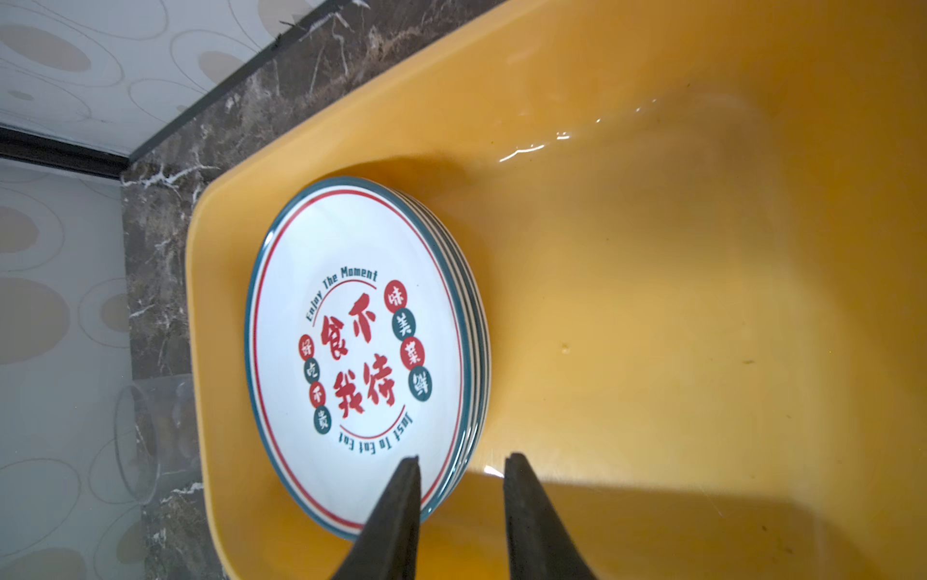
Does the end effector have to travel left to line up with the yellow plastic bin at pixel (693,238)? Reply YES or NO. NO.
20 cm forward along the gripper axis — would that still leave it short of the yellow plastic bin? Reply YES or NO. NO.
